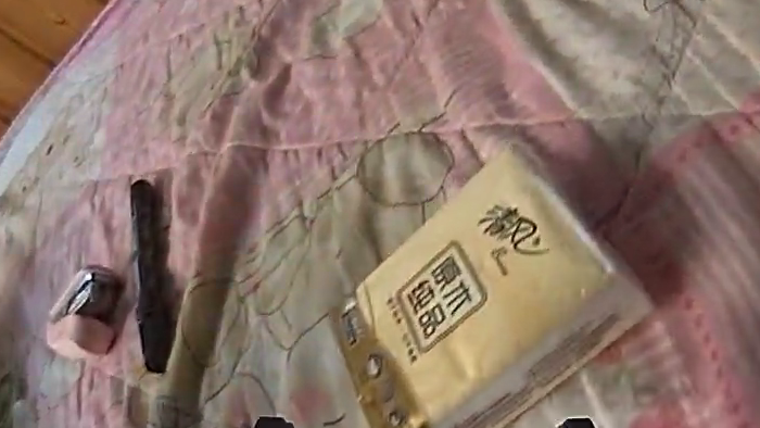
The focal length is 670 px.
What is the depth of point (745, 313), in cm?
14.2
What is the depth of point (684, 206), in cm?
16.3
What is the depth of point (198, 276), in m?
0.277
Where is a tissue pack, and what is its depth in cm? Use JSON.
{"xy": [496, 314], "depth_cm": 15.4}
